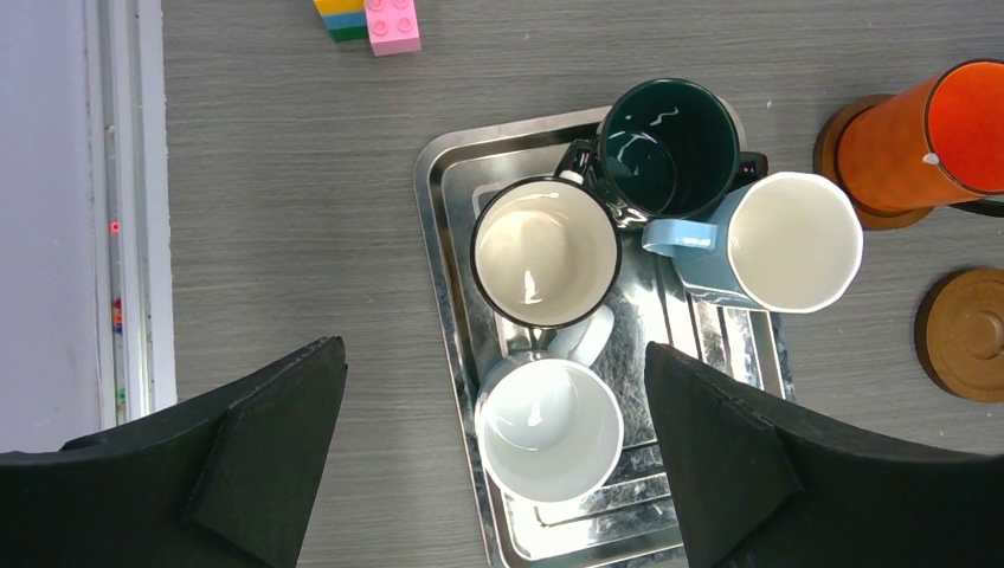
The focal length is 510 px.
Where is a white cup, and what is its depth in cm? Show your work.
Location: (548, 420)
Edge pixels: (541, 352), (556, 502)
Apparent size = √((556 − 541)² + (502 − 352)²) = 151 px
True size ≈ 9.2 cm
Distance from the camera = focal length × true size ÷ apparent size = 510 × 9.2 ÷ 151 = 31.1 cm
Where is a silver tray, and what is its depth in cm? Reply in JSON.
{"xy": [615, 529], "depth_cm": 39.6}
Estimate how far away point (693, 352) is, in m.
0.403
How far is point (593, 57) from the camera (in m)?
0.400
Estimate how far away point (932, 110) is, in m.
0.322
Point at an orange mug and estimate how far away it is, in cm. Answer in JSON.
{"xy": [911, 144], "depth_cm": 33.4}
